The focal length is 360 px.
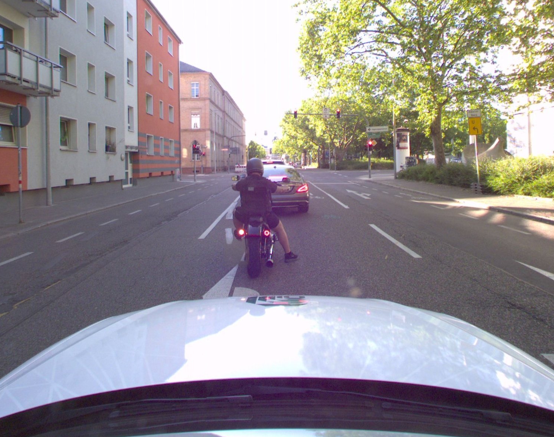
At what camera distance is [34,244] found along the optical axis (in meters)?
7.41

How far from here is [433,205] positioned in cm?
1219

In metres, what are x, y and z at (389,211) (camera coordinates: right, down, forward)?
(3.33, -0.25, 10.82)

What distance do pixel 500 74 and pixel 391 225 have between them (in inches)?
549

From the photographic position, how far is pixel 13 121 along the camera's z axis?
38.0 ft

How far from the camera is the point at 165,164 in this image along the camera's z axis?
88.5 ft

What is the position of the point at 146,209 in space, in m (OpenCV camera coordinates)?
(-4.45, -0.33, 12.31)

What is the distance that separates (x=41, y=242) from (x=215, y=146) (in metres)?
42.0

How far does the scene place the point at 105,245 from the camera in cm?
724

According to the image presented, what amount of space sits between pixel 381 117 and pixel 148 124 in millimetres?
33926

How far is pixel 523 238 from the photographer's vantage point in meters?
7.29

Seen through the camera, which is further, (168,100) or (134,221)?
(168,100)

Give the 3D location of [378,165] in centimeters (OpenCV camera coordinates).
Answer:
(1460, -758, 5131)

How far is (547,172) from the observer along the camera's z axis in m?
12.8

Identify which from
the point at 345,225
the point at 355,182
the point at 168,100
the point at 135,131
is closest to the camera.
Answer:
the point at 345,225

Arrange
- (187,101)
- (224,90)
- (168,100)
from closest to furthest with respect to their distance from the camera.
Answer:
(168,100) → (187,101) → (224,90)

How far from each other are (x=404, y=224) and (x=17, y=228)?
9.58 metres

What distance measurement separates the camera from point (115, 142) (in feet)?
60.9

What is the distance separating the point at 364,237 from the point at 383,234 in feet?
1.61

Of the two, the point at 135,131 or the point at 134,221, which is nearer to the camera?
the point at 134,221

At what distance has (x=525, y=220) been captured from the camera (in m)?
9.32

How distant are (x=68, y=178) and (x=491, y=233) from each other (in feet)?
48.4

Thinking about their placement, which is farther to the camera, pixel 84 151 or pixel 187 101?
pixel 187 101
